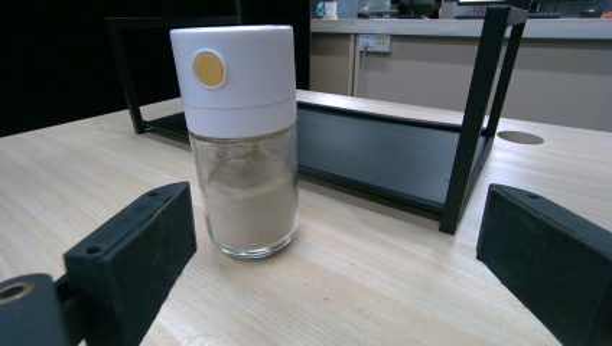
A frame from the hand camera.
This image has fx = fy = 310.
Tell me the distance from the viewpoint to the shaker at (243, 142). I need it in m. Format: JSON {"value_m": 0.160}
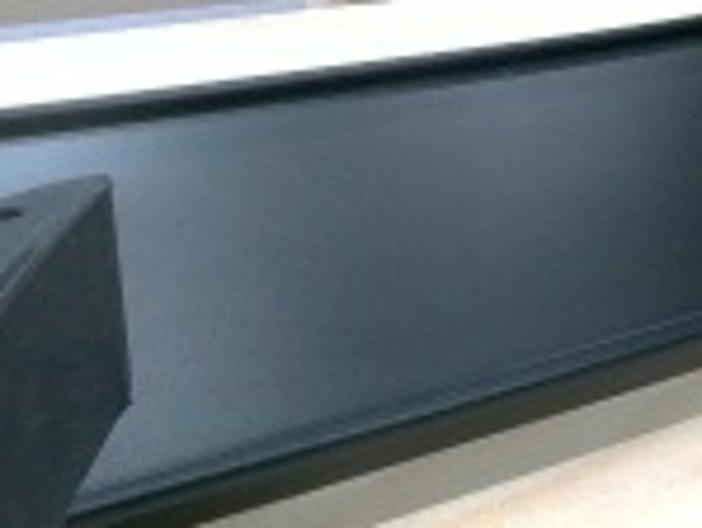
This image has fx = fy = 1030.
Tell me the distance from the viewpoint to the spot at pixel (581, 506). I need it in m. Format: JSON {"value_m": 0.191}
